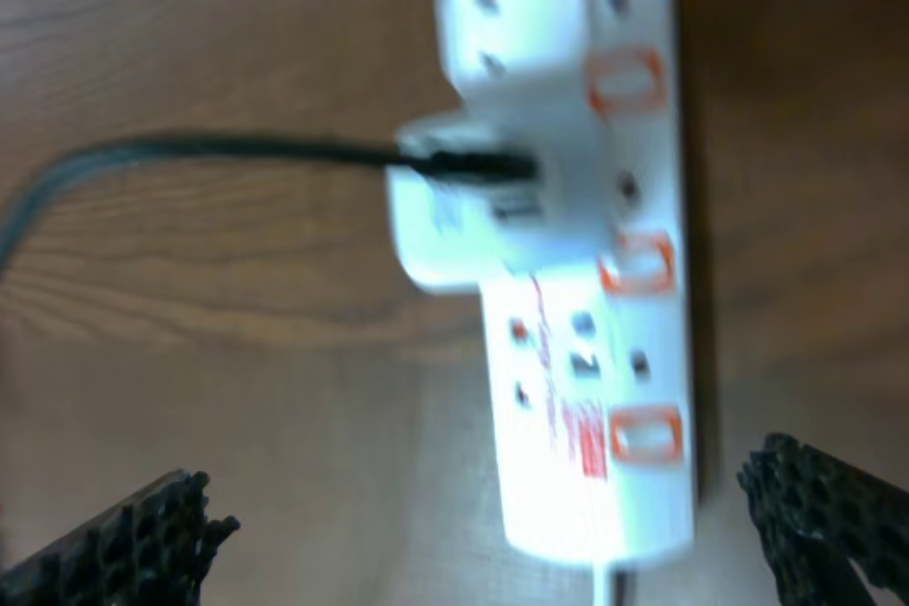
Relative to where the gripper currently aims, the white adapter @ (462, 221) lies 0.1 cm to the right and 2.5 cm up.
The lateral shift required before the jaws line up with the socket @ (584, 364) is 4.2 cm to the right.
